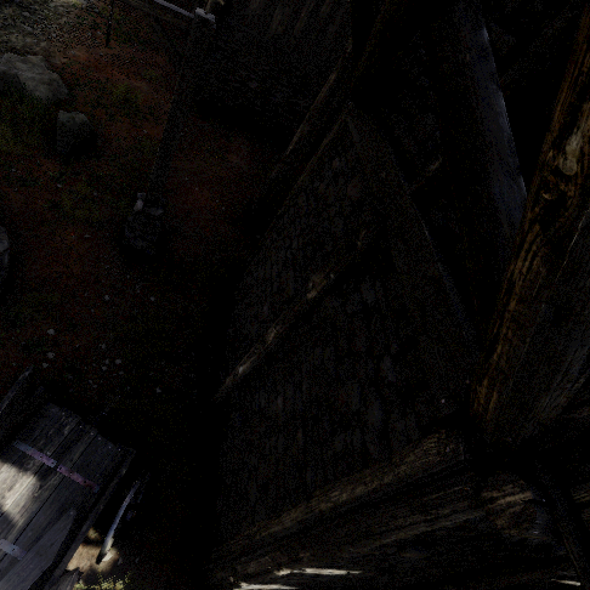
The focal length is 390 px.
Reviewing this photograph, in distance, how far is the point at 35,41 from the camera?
1022 centimetres

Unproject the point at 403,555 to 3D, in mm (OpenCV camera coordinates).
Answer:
(950, 2332, 3719)

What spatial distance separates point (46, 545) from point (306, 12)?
43.7 ft

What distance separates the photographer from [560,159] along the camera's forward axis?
3.90 feet

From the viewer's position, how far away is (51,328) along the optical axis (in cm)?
652

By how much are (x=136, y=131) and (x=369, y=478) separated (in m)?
10.6

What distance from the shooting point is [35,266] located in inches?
275

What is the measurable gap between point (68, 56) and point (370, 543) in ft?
44.9

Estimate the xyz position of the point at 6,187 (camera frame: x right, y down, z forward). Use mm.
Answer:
(-6015, -2239, 7502)

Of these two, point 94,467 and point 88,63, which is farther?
point 88,63

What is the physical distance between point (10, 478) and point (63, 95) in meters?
9.43

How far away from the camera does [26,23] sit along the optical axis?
10.5 metres

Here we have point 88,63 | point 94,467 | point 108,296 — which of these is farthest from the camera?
point 88,63

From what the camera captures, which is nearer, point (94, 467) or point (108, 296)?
point (94, 467)

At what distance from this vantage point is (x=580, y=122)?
42.8 inches

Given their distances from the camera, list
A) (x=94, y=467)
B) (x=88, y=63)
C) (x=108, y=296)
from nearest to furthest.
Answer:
(x=94, y=467), (x=108, y=296), (x=88, y=63)

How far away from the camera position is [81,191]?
8.05 metres

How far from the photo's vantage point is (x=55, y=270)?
23.4 ft

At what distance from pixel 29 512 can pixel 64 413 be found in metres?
1.24

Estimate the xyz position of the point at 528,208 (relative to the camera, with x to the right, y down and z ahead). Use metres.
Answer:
(0.81, -0.31, 1.42)

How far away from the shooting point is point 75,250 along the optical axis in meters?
7.57

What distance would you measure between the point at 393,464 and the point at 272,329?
2.92m
